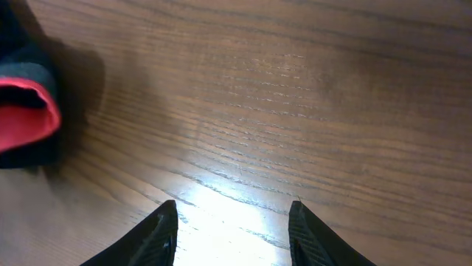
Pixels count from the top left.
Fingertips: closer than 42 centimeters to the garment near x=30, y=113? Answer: Yes
